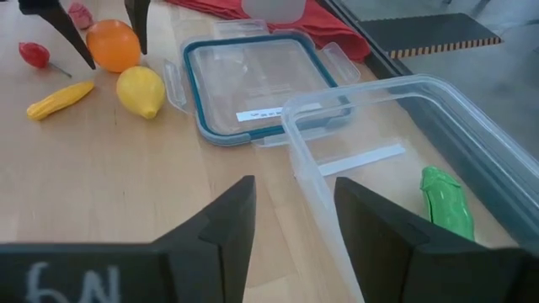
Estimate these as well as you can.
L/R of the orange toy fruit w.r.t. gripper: Left.
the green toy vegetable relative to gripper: Right by 129 millimeters / down by 65 millimeters / forward by 84 millimeters.
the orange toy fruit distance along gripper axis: 204 millimeters.
